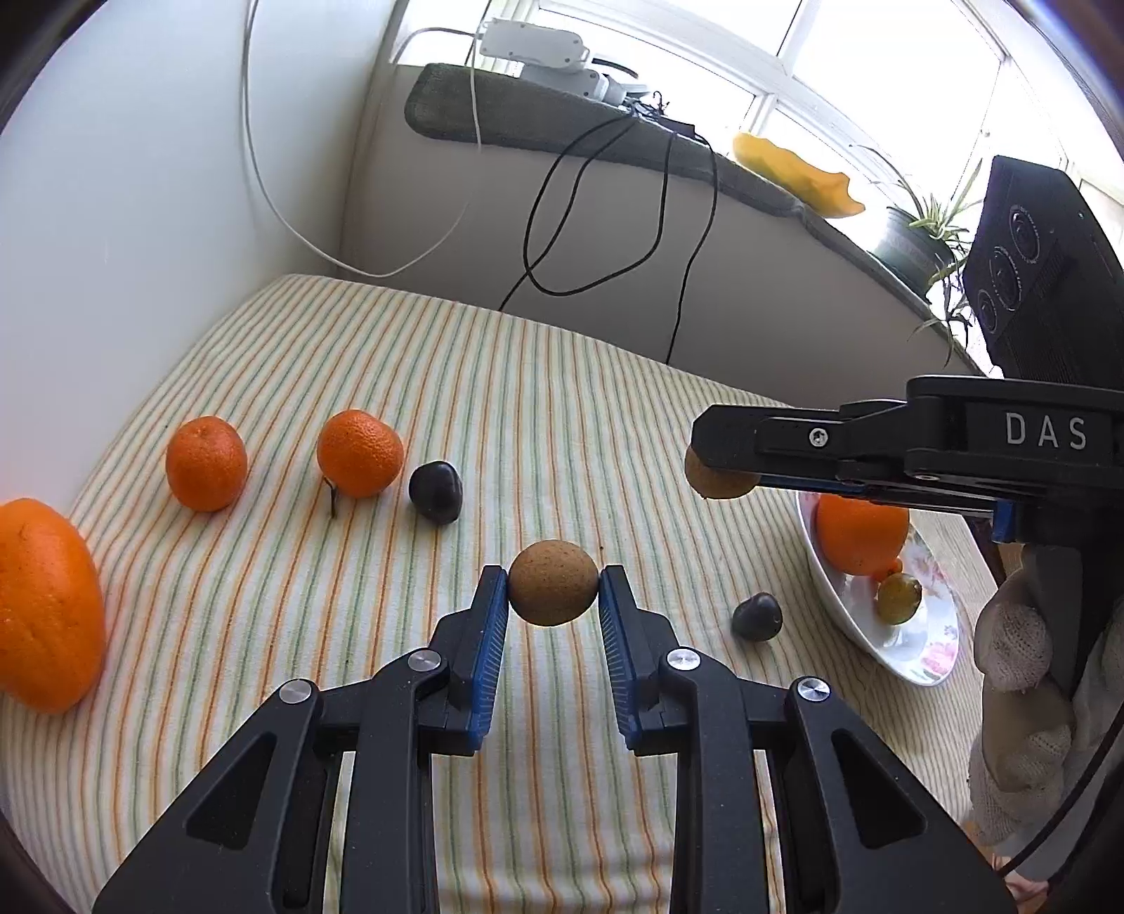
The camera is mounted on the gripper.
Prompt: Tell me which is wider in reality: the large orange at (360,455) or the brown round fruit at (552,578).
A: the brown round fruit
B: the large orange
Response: B: the large orange

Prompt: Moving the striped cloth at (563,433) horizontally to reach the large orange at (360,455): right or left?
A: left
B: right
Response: A: left

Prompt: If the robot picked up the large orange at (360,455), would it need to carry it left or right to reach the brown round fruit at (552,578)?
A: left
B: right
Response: B: right

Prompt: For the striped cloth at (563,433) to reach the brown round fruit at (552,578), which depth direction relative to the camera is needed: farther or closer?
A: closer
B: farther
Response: A: closer

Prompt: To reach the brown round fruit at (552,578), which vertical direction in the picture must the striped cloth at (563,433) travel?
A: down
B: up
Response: A: down

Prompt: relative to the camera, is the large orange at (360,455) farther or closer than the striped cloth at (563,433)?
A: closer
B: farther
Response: A: closer

